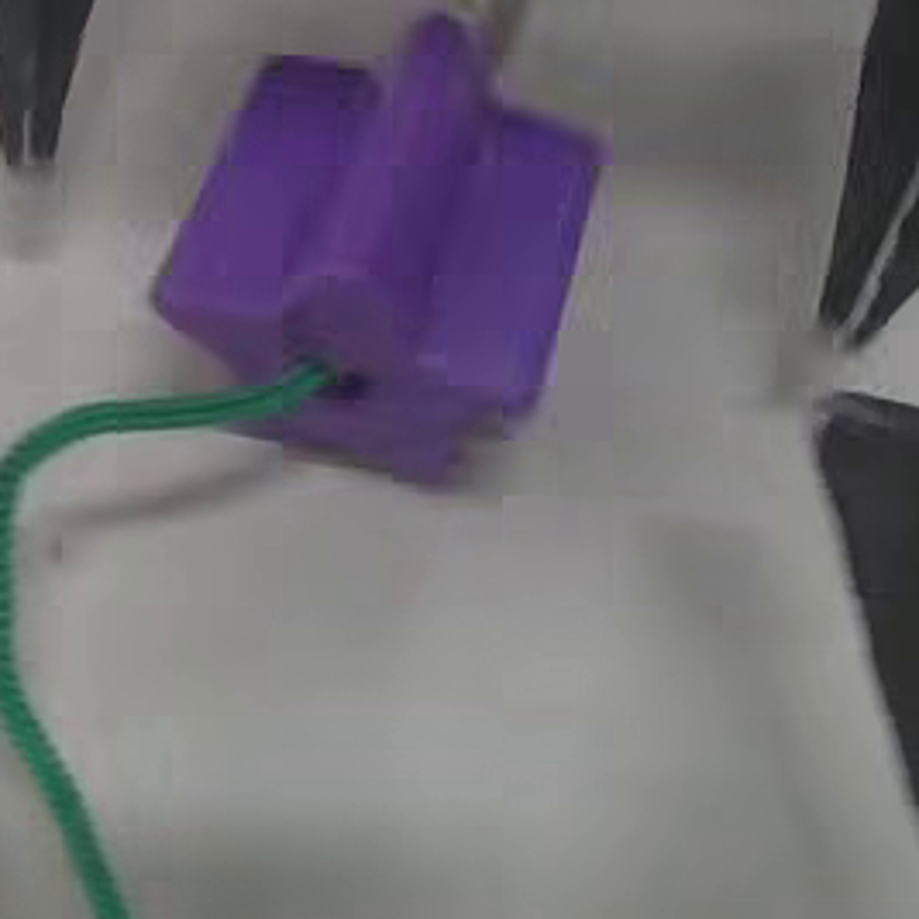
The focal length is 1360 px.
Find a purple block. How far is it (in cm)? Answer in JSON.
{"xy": [387, 225], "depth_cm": 10.1}
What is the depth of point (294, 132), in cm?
11.7
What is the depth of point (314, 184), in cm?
11.2
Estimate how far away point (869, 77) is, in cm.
11.6
